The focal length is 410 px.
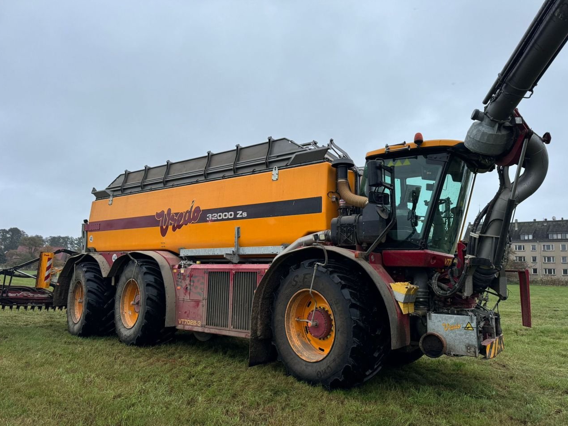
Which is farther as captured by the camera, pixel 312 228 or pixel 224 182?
pixel 224 182

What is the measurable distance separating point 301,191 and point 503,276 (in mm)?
2785

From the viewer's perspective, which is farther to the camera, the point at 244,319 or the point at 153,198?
the point at 153,198

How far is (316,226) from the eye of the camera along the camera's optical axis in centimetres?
554

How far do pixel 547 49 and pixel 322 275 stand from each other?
319cm

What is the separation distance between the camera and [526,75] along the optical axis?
161 inches

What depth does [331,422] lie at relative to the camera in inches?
146

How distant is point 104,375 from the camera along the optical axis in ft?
16.7

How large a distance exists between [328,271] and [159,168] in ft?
17.1

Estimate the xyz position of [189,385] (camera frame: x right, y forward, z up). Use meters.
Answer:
(-1.10, 4.77, -2.00)

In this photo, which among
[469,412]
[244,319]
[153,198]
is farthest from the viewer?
[153,198]

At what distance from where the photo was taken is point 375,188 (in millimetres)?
5015

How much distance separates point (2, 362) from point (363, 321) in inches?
190

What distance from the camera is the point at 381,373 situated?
5521 millimetres

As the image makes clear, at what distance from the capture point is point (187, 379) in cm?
503

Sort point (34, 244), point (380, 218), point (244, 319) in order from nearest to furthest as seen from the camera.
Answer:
1. point (380, 218)
2. point (244, 319)
3. point (34, 244)

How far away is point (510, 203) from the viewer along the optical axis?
4488 mm

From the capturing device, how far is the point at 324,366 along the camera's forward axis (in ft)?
15.2

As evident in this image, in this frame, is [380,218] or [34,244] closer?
[380,218]

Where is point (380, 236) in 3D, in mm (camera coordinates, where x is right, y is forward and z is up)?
(1118, 4765, -277)

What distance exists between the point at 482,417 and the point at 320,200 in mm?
3017

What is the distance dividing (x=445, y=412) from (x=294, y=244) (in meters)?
2.55

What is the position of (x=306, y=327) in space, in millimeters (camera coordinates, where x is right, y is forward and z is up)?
(283, 5218, -1450)
